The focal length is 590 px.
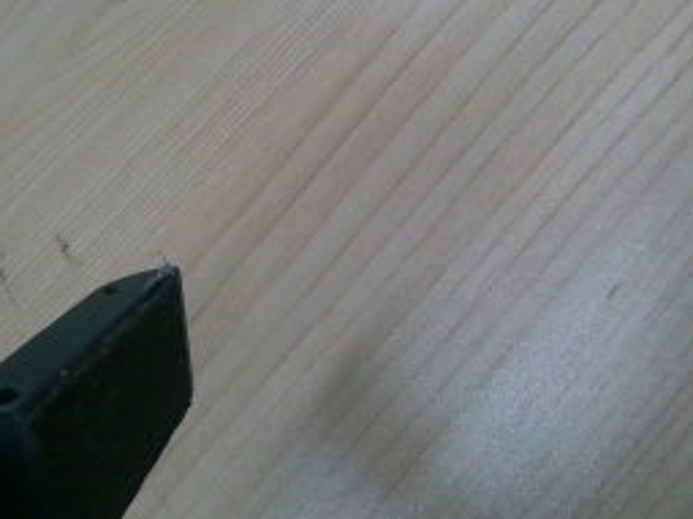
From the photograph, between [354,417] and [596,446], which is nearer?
[596,446]

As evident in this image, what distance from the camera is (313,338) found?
0.437 ft

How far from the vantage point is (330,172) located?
14.7 centimetres

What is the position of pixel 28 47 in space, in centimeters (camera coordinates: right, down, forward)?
(-11.3, -7.6, 21.9)

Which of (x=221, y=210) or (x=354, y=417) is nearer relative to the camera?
(x=354, y=417)

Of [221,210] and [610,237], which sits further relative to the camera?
[221,210]

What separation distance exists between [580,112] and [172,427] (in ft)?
0.334

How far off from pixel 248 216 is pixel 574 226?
0.080 metres

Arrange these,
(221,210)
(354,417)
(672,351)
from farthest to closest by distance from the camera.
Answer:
1. (221,210)
2. (354,417)
3. (672,351)

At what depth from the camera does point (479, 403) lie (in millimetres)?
113

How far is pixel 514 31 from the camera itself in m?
0.138

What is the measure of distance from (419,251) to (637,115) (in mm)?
54

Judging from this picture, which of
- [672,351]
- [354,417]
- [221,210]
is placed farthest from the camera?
[221,210]

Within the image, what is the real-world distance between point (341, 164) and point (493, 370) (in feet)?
0.207

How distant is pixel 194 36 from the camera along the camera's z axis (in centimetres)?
18.5

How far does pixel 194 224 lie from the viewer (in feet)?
0.522

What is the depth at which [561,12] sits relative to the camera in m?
0.134

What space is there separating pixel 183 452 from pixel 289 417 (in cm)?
2.8

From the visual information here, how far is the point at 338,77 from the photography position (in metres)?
0.156

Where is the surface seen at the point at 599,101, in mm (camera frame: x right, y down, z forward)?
(55, -34, 123)

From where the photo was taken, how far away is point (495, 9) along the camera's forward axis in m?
0.142

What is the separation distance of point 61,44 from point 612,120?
0.185 m

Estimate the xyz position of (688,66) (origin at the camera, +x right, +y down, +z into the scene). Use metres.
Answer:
(0.072, -0.040, 0.117)
